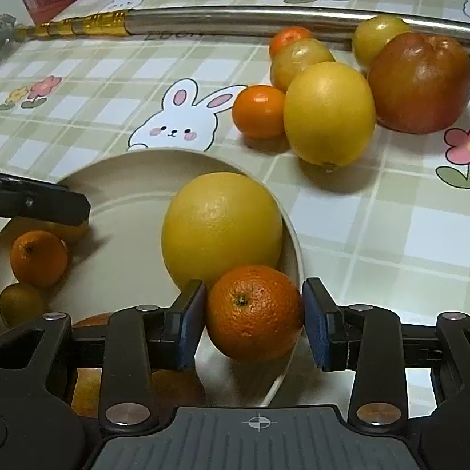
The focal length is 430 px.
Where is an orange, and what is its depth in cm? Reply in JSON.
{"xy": [254, 313], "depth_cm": 12.4}
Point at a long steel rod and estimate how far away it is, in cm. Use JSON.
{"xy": [331, 23], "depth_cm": 34.7}
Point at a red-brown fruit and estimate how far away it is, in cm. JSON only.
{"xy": [421, 80], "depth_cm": 23.7}
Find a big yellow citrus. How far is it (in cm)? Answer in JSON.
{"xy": [221, 229], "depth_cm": 18.3}
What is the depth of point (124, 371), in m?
0.07
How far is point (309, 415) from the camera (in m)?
0.06
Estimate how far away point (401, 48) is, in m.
0.24
